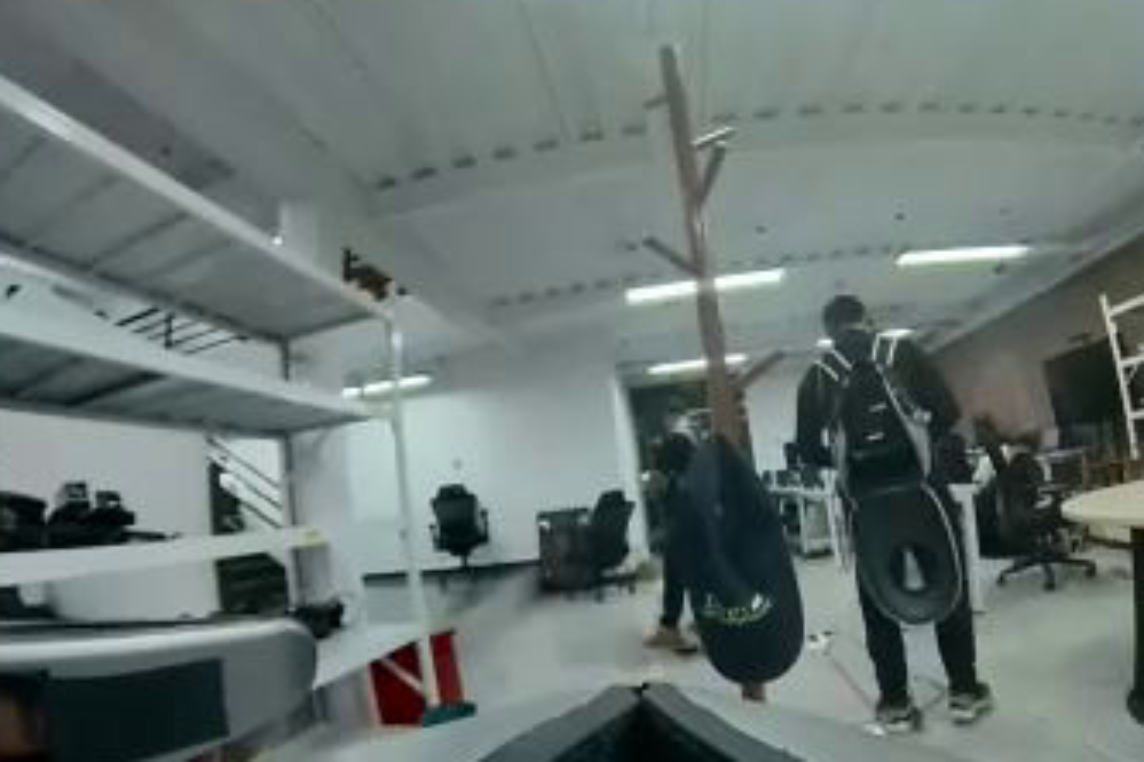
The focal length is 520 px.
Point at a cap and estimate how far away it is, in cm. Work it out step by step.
Pixel: (743, 540)
Opposite edges: (697, 447), (772, 682)
Size in pixels = √((772 − 697)² + (682 − 447)²) = 247 px
Physical size ≈ 28.1 cm
Distance from the camera = focal length × physical size ÷ size in pixels = 520 × 28.1 ÷ 247 = 59.2 cm
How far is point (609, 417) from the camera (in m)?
5.111
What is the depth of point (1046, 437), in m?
3.933
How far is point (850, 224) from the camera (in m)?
3.650
